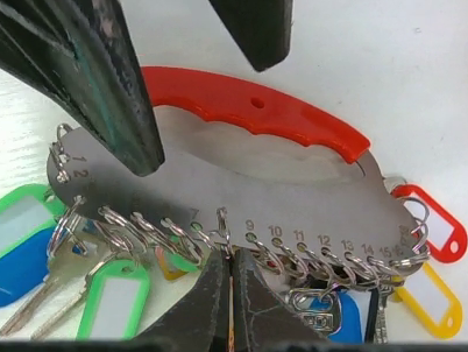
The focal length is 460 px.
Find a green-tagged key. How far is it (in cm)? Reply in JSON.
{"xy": [27, 210], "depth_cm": 18.5}
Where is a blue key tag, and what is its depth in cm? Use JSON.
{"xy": [18, 272], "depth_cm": 18.0}
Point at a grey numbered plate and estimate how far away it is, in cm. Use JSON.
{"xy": [344, 216], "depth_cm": 17.7}
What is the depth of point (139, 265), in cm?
19.0
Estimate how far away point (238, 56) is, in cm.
21.3
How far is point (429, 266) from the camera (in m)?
0.221
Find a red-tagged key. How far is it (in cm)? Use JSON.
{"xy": [446, 233], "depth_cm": 22.5}
